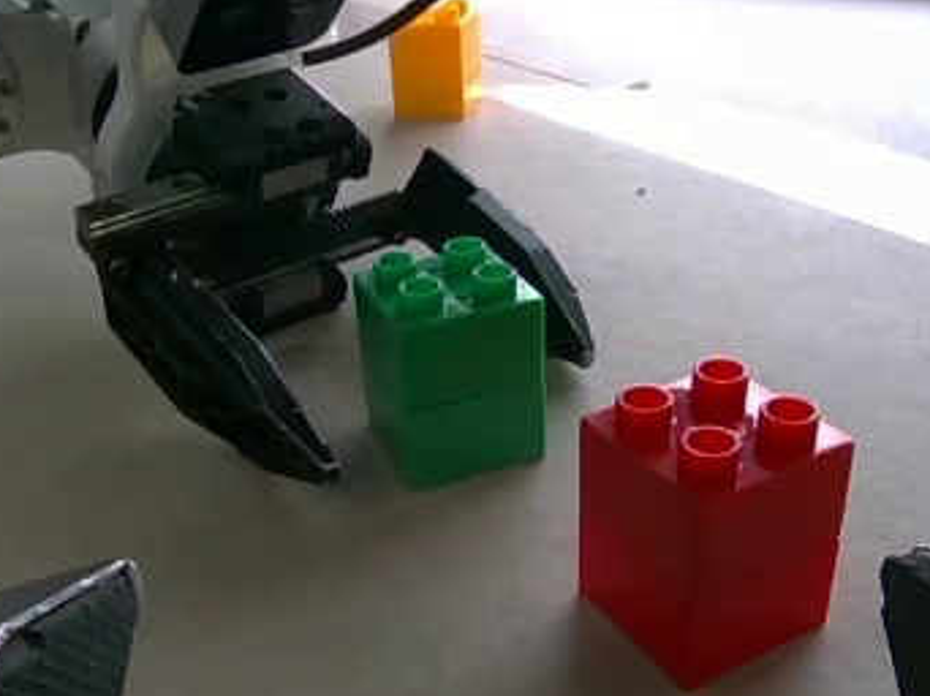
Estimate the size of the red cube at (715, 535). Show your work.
True size ≈ 5.3 cm
Edges: (712, 678), (719, 360)
Size in pixels = √((719 − 712)² + (678 − 360)²) = 318 px
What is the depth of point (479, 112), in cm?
44.2
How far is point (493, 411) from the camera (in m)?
0.227
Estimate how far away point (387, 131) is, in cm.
43.0
